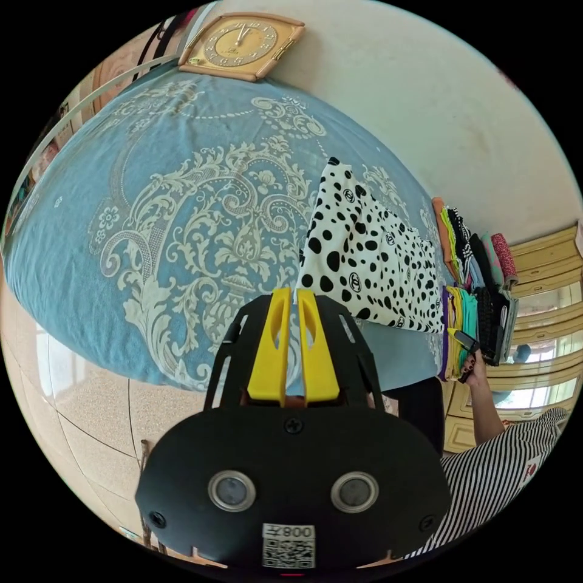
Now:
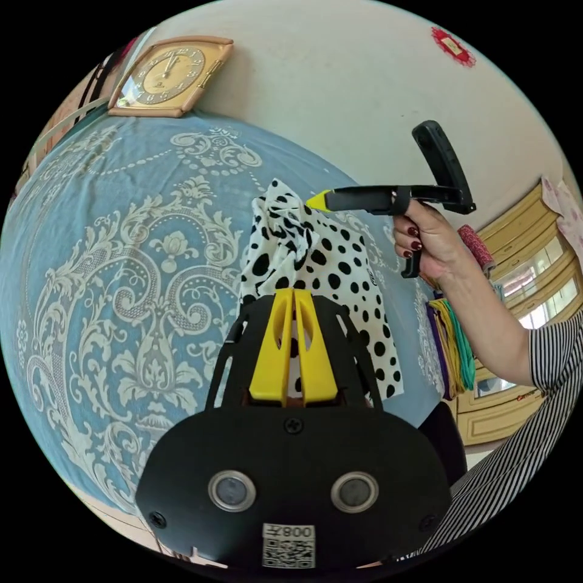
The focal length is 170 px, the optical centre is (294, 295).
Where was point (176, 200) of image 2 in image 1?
[265, 149]
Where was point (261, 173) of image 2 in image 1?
[325, 142]
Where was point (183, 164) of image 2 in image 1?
[266, 124]
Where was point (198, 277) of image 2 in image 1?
[282, 201]
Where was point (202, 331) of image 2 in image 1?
[282, 232]
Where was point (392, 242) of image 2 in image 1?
[425, 225]
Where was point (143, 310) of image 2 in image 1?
[244, 210]
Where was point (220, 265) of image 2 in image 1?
[296, 198]
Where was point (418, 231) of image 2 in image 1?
moved
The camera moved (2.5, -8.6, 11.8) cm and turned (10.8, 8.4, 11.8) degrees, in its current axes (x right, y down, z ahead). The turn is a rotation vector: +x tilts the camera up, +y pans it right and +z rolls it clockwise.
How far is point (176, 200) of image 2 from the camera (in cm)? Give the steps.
Same point in image 1: (265, 149)
Lens distortion: too large to triangulate
Estimated depth ≈ 21.6 cm
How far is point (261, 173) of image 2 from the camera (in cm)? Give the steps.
Same point in image 1: (325, 142)
Lens distortion: too large to triangulate
Estimated depth ≈ 36.2 cm
